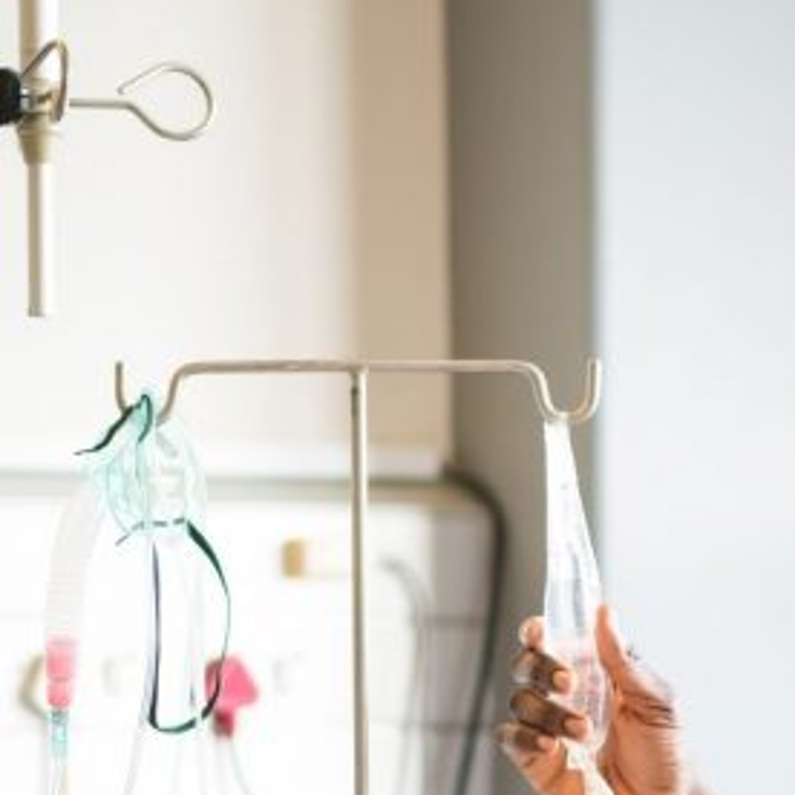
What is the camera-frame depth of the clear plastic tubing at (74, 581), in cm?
219.7
